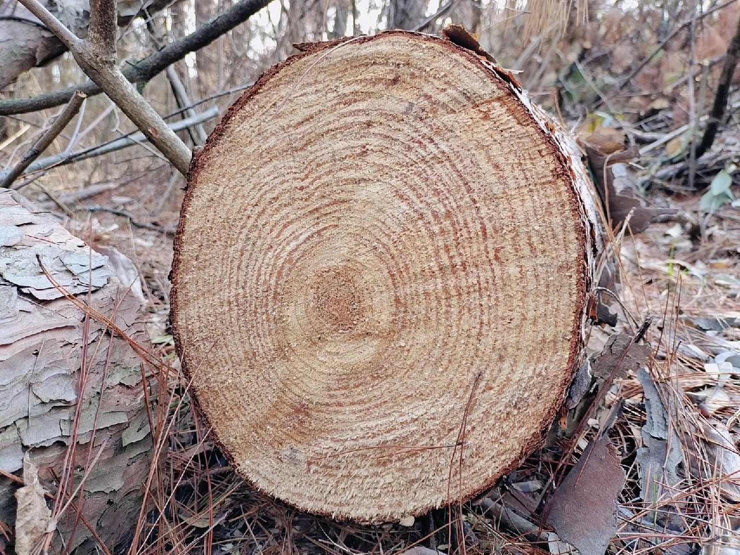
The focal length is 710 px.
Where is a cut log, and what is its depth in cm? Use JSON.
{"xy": [383, 275], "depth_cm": 41.2}
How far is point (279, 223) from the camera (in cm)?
42.5
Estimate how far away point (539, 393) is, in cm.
39.0
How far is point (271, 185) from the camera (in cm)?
42.4
